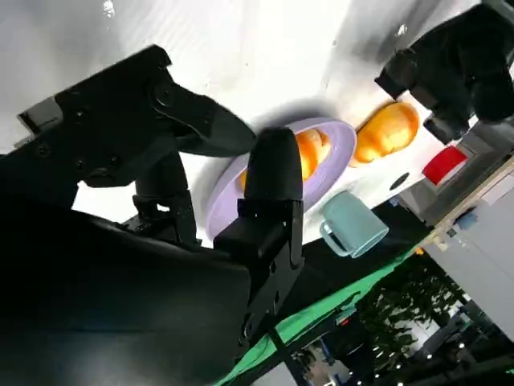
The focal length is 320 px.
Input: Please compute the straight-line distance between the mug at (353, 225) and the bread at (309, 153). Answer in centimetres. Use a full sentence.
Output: Measured point to point, the mug at (353, 225) and the bread at (309, 153) are 26.7 centimetres apart.
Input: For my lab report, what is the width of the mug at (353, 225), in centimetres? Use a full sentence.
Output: The width across the mug at (353, 225) works out to 11.1 centimetres.
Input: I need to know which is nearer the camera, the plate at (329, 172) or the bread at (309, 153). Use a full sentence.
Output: When the plate at (329, 172) and the bread at (309, 153) are compared by distance to the camera, the closer is the bread.
